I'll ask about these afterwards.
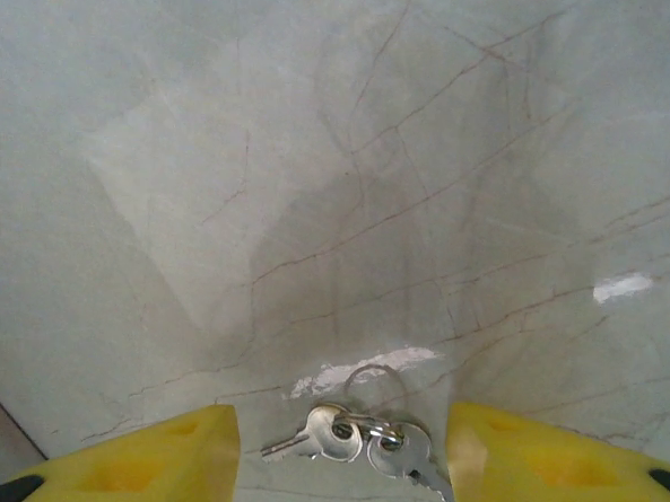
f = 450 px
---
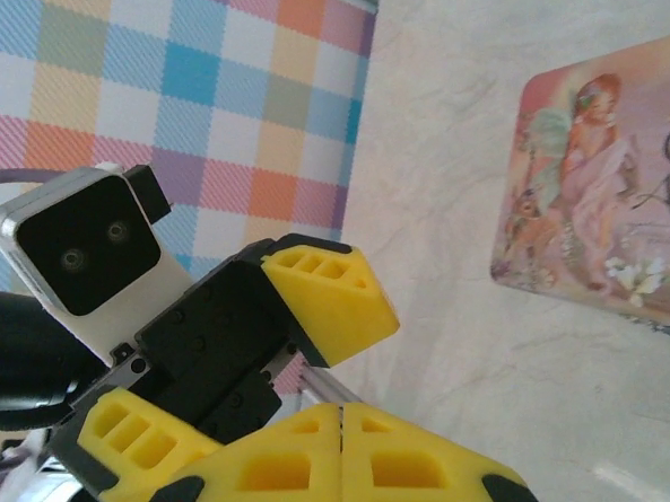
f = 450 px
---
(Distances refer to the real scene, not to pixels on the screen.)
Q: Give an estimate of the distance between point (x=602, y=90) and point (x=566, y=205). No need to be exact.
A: approx 0.08 m
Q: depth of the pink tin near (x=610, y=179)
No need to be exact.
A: 0.30 m.
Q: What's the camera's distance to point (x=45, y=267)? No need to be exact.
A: Estimated at 0.15 m.
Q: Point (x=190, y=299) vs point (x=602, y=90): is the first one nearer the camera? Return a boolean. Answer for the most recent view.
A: true
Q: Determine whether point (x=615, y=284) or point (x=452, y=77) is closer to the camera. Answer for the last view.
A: Point (x=615, y=284) is nearer the lens.
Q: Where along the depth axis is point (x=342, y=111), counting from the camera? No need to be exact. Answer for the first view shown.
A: It's about 0.08 m away.
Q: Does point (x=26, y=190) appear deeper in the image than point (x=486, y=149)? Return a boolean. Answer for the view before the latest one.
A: true
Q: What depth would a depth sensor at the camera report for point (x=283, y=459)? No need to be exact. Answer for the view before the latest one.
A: Maybe 0.11 m.
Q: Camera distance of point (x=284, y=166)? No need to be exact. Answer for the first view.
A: I'd say 0.08 m.
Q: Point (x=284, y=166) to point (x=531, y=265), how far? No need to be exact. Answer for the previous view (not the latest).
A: It's about 0.05 m.
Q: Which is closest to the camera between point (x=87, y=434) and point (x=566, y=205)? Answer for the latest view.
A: It's point (x=87, y=434).
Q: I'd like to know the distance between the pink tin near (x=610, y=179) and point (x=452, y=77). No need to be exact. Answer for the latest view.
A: The distance is about 0.35 m.
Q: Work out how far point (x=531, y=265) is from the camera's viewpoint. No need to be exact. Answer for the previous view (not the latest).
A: Its depth is about 0.08 m.
